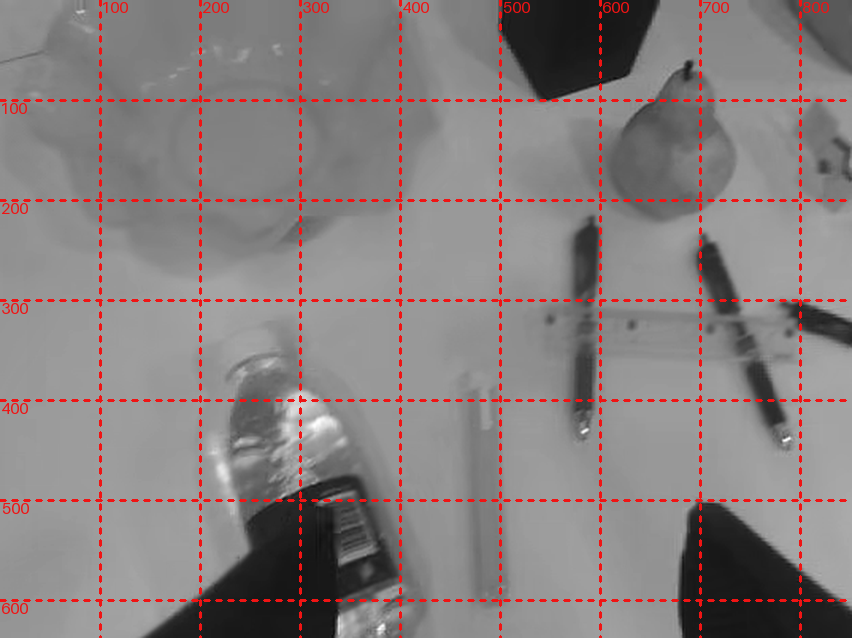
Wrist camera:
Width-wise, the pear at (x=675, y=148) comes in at 7.3 cm.
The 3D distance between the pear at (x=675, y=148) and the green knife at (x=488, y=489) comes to 22.8 cm.
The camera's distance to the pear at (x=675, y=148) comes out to 46.3 cm.
